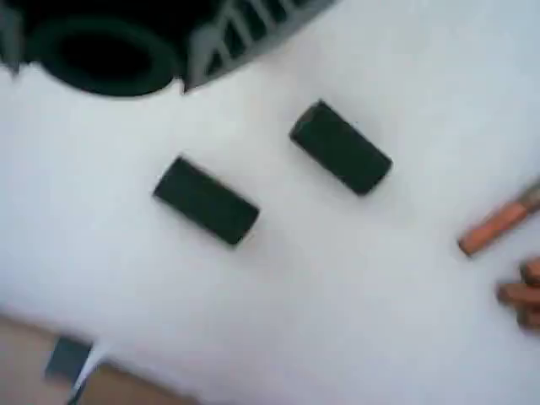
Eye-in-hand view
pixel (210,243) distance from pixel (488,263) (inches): 8.8
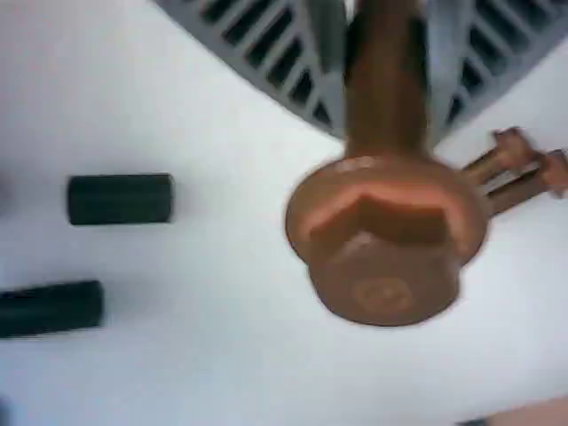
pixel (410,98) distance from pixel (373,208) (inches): 1.1
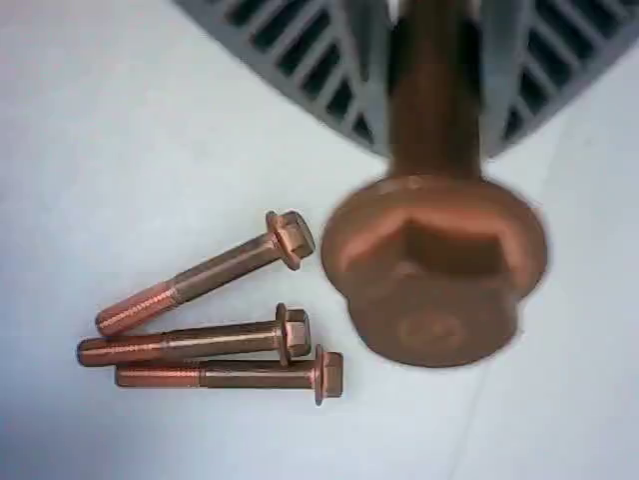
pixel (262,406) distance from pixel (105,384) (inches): 4.0
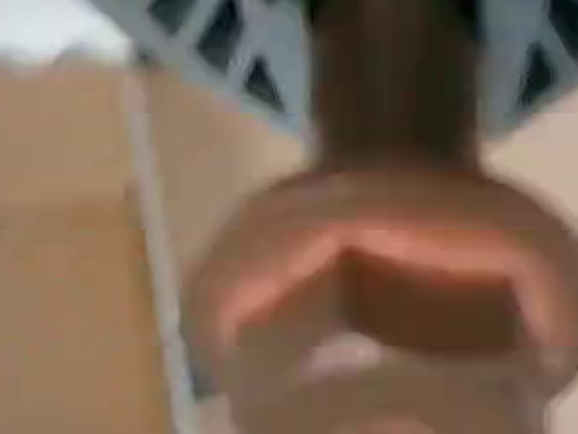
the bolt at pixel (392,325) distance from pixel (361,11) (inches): 1.2
